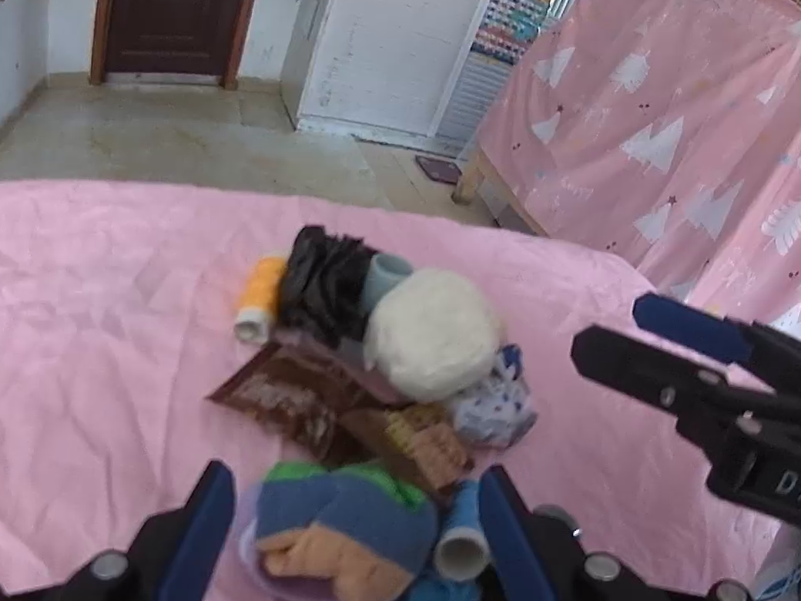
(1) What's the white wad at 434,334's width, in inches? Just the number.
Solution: 2.0
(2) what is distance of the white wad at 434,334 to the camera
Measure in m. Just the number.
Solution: 0.172
